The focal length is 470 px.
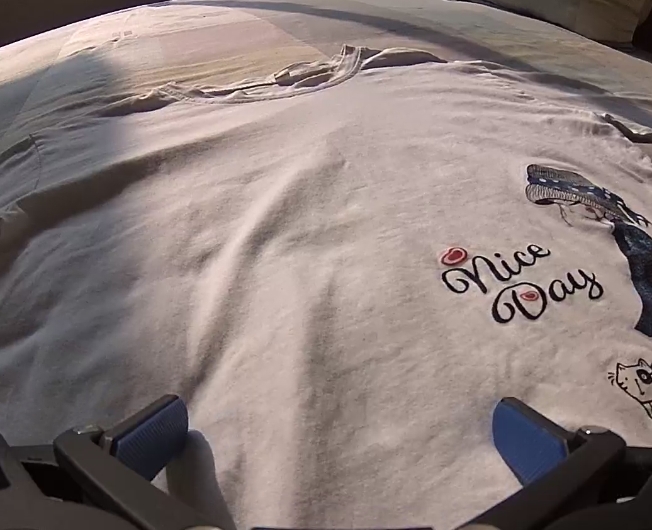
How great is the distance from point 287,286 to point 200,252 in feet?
0.17

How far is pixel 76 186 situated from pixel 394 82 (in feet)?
0.96

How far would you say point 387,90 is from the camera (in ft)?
1.29

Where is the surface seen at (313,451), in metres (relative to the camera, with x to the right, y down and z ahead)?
(-0.004, 0.059, 0.140)

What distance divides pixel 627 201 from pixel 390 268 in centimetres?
18.1

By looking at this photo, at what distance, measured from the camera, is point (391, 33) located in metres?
0.59

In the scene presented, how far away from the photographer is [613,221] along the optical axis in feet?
0.79

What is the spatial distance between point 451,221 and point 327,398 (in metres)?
0.13

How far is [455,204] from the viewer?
9.99 inches

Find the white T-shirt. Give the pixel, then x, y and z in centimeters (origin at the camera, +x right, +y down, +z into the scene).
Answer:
[282,243], at (-2.1, -1.1, 22.6)

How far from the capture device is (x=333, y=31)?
60.1cm

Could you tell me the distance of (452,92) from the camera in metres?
0.40

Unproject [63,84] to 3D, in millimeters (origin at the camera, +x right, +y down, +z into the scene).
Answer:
(-321, -224, 480)

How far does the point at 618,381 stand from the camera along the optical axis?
15.5cm

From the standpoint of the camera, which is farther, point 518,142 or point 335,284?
point 518,142

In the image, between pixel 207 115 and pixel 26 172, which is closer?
pixel 26 172

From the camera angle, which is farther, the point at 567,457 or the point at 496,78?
the point at 496,78

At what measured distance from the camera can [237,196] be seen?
26.4 centimetres
